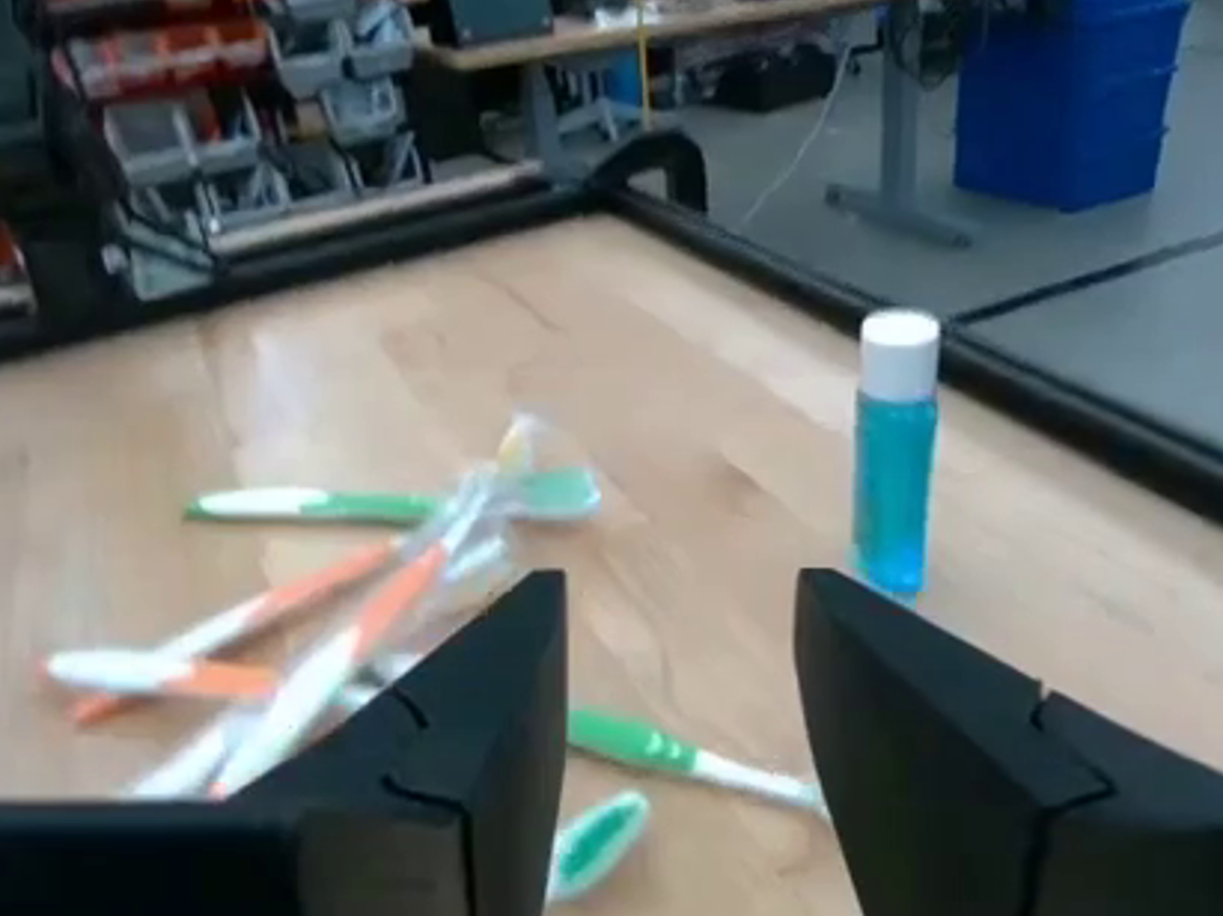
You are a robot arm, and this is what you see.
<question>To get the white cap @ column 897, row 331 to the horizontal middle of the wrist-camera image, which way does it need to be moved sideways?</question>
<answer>Left</answer>
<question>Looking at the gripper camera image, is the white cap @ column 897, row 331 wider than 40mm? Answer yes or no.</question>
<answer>No</answer>
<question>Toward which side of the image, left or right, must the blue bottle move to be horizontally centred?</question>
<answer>Left</answer>
